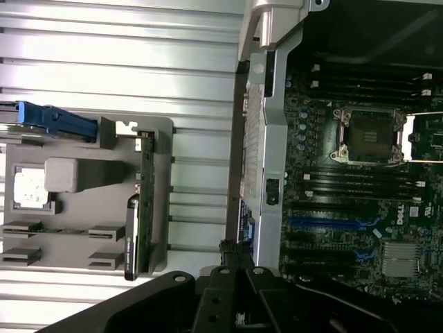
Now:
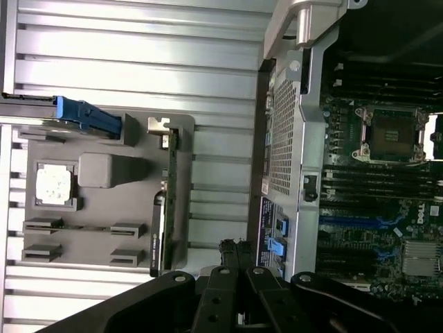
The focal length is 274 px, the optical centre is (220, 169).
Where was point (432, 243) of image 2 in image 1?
[411, 244]
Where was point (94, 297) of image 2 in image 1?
[74, 301]
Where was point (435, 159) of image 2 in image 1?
[413, 159]
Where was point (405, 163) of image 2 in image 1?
[384, 164]
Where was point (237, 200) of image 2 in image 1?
[216, 203]
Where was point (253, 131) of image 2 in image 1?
[231, 133]
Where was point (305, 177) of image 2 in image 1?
[267, 180]
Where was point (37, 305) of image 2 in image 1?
[16, 309]
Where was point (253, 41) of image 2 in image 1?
[231, 43]
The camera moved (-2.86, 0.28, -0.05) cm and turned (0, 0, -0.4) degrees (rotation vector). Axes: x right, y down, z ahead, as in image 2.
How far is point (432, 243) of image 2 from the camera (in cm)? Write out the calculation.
In image 1: (411, 244)
Lens distortion: small
Without the rotation = (411, 244) rotated by (0, 0, 0.4) degrees = (410, 245)
Disparity in x = 410 - 432 = -22 px
Pixels from centre = 410 - 220 = 190 px
Depth = (focal length × move right - pixels from centre × move ahead) / disparity = (274 × (-2.86) - 190 × (-0.05)) / (-22) = (-783.64 - (-9.5)) / (-22) = -774.14 / (-22) = 35.2 cm
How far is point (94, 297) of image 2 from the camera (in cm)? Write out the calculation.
In image 1: (74, 301)
Lens distortion: small
Without the rotation = (74, 301) rotated by (0, 0, 0.4) degrees = (73, 300)
Disparity in x = 73 - 94 = -21 px
Pixels from centre = 73 - 220 = -147 px
Depth = (focal length × move right - pixels from centre × move ahead) / disparity = (274 × (-2.86) - (-147) × (-0.05)) / (-21) = (-783.64 - 7.35) / (-21) = -790.99 / (-21) = 37.7 cm
